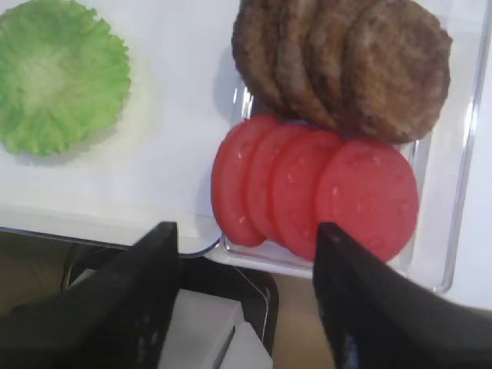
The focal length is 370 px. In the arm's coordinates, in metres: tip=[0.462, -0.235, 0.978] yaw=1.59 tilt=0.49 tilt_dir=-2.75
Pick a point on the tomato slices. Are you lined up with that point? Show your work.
Tomato slices: at (323, 188)
Going straight down, the gripper lands at: (278, 228)
Gap right in the image ≈ 0.026 m
Gap up in the image ≈ 0.023 m
Image right, in the arm's axes = (cos(yaw), sin(yaw)) = (cos(1.59), sin(1.59)) = (-0.019, 1.000)
Image up, in the arm's axes = (-sin(yaw), cos(yaw)) = (-1.000, -0.019)
Move = gap right × image right + gap up × image up = 0.026 × (-0.019, 1.000) + 0.023 × (-1.000, -0.019) = (-0.023, 0.026) m
New position = tip + move = (0.462, -0.235) + (-0.023, 0.026) = (0.439, -0.209) m
Length of the move = √((-0.023)² + 0.026²) = 0.035 m
Lined up (within 0.02 m)? 0.035 ≥ 0.02, so no
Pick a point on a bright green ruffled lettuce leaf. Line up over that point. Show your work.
Bright green ruffled lettuce leaf: at (58, 73)
Going straight down, the gripper lands at: (278, 228)
Gap right in the image ≈ -0.161 m
Gap up in the image ≈ 0.108 m
Image right, in the arm's axes = (cos(yaw), sin(yaw)) = (cos(1.59), sin(1.59)) = (-0.019, 1.000)
Image up, in the arm's axes = (-sin(yaw), cos(yaw)) = (-1.000, -0.019)
Move = gap right × image right + gap up × image up = -0.161 × (-0.019, 1.000) + 0.108 × (-1.000, -0.019) = (-0.105, -0.163) m
New position = tip + move = (0.462, -0.235) + (-0.105, -0.163) = (0.357, -0.398) m
Length of the move = √((-0.105)² + (-0.163)²) = 0.194 m
Lined up before moving (within 0.02 m)? 0.194 ≥ 0.02, so no
